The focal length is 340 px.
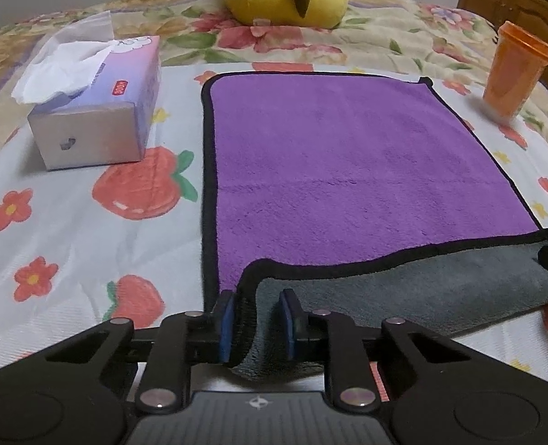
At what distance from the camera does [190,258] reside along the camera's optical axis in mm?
198

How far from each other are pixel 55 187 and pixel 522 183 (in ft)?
1.472

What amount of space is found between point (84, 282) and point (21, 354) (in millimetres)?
61

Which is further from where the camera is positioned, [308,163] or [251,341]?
[308,163]

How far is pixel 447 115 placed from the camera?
0.351 meters

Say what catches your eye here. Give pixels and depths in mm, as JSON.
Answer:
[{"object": "tissue box", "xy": [98, 110], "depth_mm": 210}, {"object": "purple towel", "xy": [348, 151], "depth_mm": 278}]

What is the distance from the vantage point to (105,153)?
0.238 m

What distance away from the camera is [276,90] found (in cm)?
33.8

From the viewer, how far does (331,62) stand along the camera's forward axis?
0.464 m

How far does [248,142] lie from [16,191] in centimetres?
20.3

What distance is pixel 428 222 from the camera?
0.234 m

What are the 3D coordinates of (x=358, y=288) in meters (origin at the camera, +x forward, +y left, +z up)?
(0.177, -0.046, -0.036)

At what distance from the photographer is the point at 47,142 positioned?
0.217m

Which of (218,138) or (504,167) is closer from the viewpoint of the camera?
(218,138)

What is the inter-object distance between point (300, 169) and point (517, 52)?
33.5cm

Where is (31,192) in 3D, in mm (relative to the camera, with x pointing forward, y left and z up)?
(220, 195, 24)

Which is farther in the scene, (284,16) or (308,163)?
(284,16)

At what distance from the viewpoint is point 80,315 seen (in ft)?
0.535
